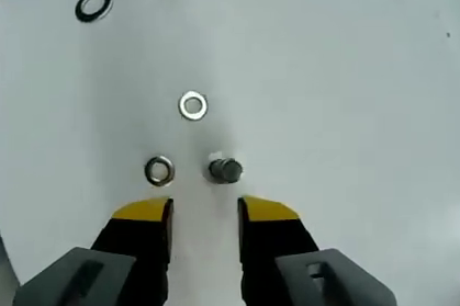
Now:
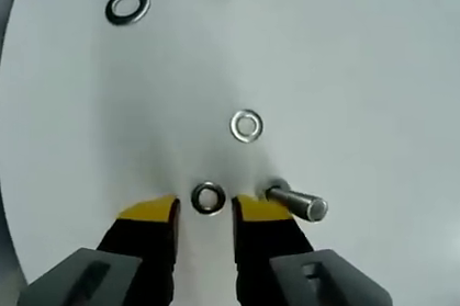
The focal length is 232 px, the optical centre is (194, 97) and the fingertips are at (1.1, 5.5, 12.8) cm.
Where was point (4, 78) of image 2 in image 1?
out of view
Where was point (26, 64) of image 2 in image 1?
[8, 61]
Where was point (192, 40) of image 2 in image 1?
[148, 33]
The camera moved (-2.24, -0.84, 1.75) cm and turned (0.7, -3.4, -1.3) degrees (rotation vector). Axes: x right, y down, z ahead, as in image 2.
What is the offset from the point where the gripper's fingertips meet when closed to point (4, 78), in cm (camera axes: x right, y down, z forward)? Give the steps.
Match in image 1: out of view, so can't triangulate
Depth ~ 15.9 cm
Right of the camera ~ -17.3 cm
Down from the camera ~ -1.7 cm
From the fingertips = (right, down, depth) - fingertips = (-17.3, -1.7, 15.9) - (1.1, 5.5, 12.8) = (-18.4, -7.2, 3.1) cm
Between the fingers? no
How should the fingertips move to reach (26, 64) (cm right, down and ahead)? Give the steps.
Match in image 1: (8, 61)
Lens distortion: too large to triangulate
Depth ~ 16.0 cm
Right of the camera ~ -14.4 cm
Down from the camera ~ -2.9 cm
From the fingertips = (right, down, depth) - fingertips = (-14.4, -2.9, 16.0) - (1.1, 5.5, 12.8) = (-15.5, -8.4, 3.2) cm
Between the fingers? no
